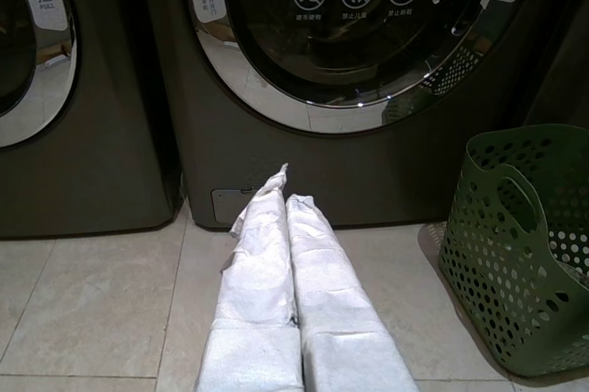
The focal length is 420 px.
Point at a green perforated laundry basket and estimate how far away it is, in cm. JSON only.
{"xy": [550, 255], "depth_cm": 58.6}
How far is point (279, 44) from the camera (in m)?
0.738
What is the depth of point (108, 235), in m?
1.080
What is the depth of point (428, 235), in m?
1.029
